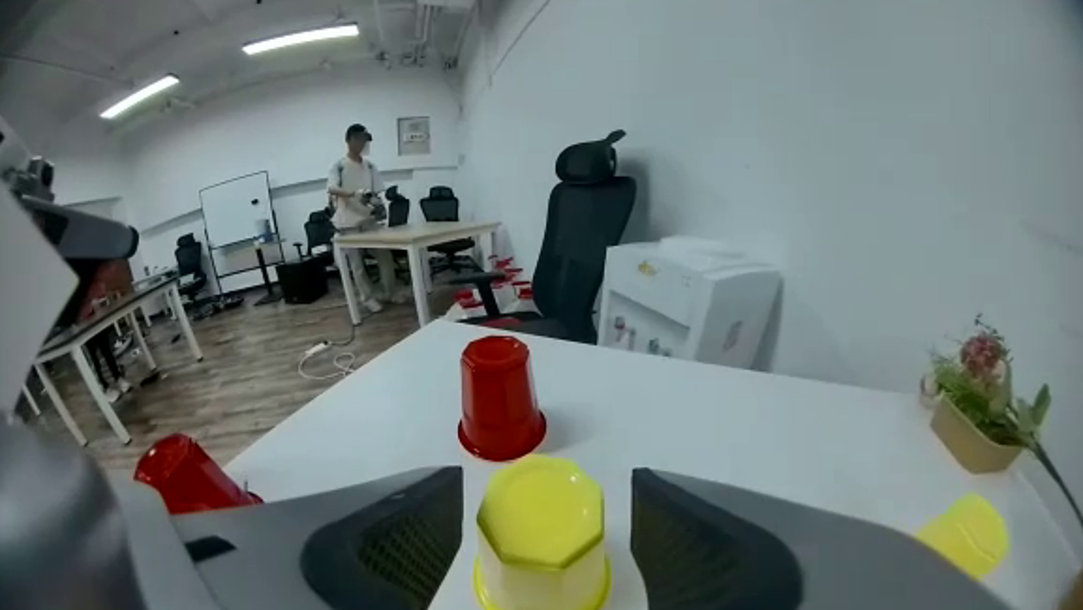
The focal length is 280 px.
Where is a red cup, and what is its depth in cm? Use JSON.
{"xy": [503, 425], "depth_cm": 19.7}
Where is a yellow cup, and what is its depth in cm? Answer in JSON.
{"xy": [541, 573], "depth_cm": 8.2}
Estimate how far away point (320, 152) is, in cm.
297.7
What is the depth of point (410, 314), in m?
2.463
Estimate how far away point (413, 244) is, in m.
1.602
